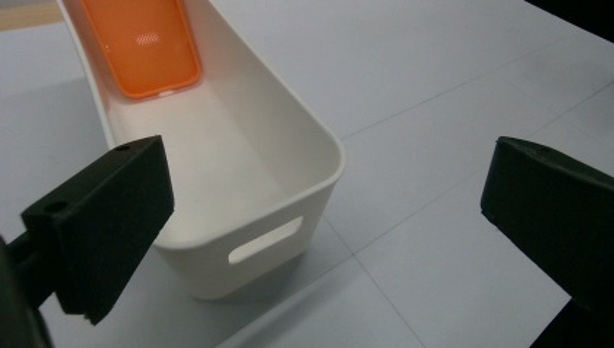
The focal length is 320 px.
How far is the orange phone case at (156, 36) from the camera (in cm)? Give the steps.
Physical span ≈ 7.5 cm
Edge pixels: (103, 52), (188, 27)
Span in pixels = √((188 - 103)² + (52 - 27)²) = 89 px
Depth = focal length × physical span / span in pixels = 320 × 7.5 / 89 = 27.0 cm
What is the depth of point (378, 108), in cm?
32.3
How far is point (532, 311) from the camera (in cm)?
21.3
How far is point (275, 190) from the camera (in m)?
0.246
